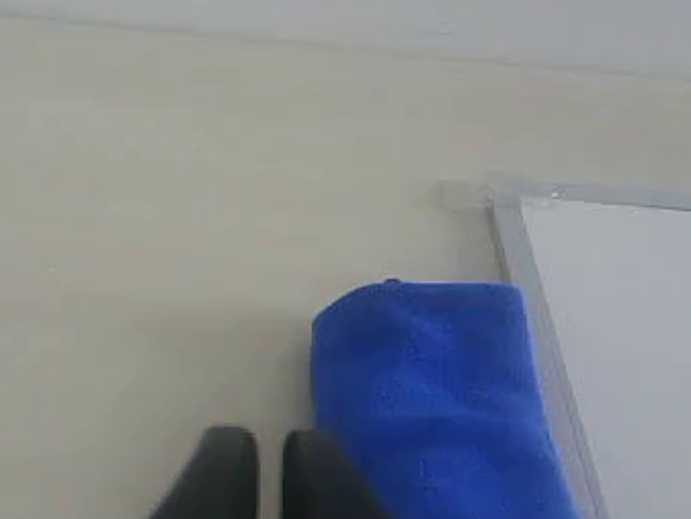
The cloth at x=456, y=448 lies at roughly 0.336 m from the camera.
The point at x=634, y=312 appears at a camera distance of 0.469 m.
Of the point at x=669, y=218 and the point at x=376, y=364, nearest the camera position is the point at x=376, y=364.
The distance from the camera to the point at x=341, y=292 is 0.455 m.
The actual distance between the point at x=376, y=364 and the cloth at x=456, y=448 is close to 0.052 m.
